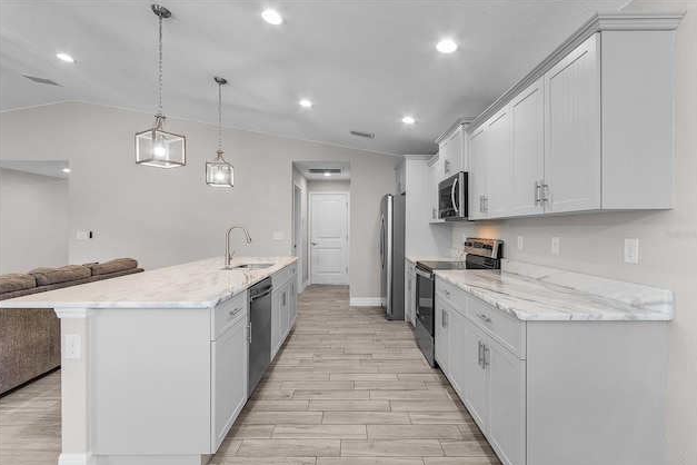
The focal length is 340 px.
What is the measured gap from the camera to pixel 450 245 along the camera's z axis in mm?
4735

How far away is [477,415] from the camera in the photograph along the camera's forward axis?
199 cm

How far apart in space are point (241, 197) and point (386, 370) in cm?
362

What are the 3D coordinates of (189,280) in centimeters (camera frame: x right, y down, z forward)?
(-110, 34, 237)

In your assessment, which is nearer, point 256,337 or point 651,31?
point 651,31

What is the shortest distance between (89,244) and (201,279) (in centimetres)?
419

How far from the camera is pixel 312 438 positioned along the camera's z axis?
2.06 meters

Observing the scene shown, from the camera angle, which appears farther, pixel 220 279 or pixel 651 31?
pixel 220 279

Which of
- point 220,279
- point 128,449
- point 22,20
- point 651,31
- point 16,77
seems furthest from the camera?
point 16,77

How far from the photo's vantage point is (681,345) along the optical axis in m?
1.45

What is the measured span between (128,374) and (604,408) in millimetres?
2270

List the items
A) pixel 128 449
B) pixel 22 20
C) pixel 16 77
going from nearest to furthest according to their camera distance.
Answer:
pixel 128 449 < pixel 22 20 < pixel 16 77

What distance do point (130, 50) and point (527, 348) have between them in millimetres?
4152

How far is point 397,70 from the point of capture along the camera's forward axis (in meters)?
2.83

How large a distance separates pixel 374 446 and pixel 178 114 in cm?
512

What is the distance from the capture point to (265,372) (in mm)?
2911

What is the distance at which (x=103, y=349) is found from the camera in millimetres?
1760

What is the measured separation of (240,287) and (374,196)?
376 cm

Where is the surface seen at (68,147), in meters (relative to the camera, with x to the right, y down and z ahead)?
(-4.34, -1.32, 5.32)

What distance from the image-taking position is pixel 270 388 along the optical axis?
270 centimetres

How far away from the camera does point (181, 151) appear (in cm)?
262

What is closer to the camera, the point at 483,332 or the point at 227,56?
the point at 483,332

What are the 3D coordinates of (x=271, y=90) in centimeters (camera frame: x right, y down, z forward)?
(-83, -153, 370)
